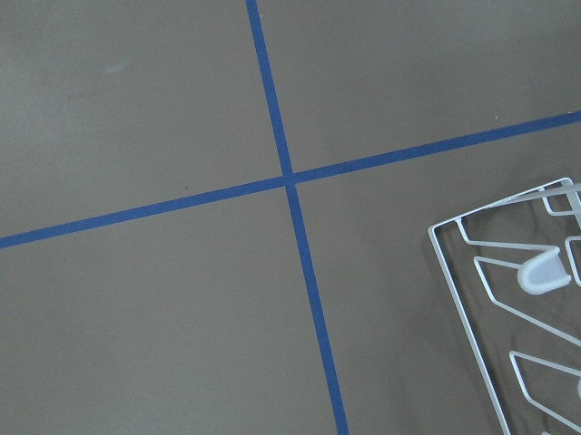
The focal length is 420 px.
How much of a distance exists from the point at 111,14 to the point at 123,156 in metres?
0.143

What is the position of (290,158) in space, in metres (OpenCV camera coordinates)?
(0.000, -0.058, 0.401)

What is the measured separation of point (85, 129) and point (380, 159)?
28.7 cm

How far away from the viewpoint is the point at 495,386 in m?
0.381

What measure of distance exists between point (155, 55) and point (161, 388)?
1.050ft

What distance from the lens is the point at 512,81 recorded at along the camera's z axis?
15.46 inches

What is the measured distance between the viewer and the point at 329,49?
0.403 m

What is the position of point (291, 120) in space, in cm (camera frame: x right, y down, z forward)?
(0.1, -9.4, 40.2)

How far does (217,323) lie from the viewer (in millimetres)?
397

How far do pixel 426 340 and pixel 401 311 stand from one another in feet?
0.112

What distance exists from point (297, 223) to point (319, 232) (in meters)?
0.022

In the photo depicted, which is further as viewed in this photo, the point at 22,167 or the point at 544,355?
the point at 22,167

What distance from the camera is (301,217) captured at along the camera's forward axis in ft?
1.304

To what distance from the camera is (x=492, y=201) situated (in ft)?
1.275

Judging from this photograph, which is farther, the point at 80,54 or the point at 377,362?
the point at 80,54

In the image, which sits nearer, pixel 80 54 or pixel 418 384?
pixel 418 384

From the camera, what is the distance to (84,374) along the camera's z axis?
40.0 cm

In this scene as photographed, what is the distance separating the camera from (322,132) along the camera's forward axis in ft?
1.312

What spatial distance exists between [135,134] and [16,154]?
0.121 m

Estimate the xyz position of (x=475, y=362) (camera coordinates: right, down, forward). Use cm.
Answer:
(16.8, 13.0, 38.3)

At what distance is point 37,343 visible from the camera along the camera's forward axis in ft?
1.326
